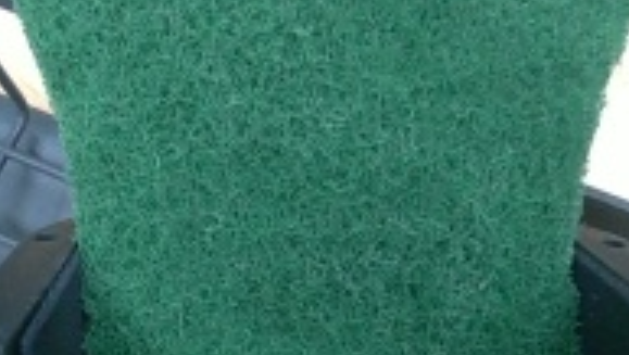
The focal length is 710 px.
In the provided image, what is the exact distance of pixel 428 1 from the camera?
0.074m

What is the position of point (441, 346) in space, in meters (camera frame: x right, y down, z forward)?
(0.014, 0.018, 0.076)

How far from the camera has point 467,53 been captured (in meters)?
0.075

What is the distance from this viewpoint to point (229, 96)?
0.241 ft

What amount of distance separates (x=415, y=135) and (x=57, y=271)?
42 mm

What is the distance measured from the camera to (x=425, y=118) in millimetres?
75

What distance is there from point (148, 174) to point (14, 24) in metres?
0.191

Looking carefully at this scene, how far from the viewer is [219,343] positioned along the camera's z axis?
7.5cm

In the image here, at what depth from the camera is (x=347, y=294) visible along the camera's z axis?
0.246 feet

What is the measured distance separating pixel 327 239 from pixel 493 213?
18mm

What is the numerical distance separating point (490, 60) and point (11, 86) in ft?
0.428

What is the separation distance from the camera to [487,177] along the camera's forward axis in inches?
2.98

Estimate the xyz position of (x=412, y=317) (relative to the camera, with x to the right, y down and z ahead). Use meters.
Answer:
(0.010, 0.015, 0.075)

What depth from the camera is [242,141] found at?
7.4cm

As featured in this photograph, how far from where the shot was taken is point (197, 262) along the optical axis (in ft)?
0.246

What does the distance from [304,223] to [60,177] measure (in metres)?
0.119

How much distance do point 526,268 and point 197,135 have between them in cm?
3.8

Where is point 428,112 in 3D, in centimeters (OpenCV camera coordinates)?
(1.1, -0.7, 7.5)
